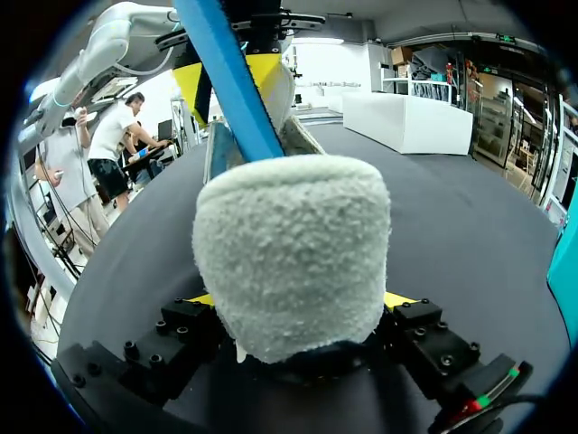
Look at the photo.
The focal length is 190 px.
Q1. Pixel (304, 77) and pixel (404, 136): distance in inches? Round it.
A1. 158

Q2. how far away is pixel (175, 152) from the camera in this shot
Give it in inches. Round it.
A2. 69

Q3. How far away does pixel (404, 123) sit from the point where this was shot in inches? Round it.
A3. 13

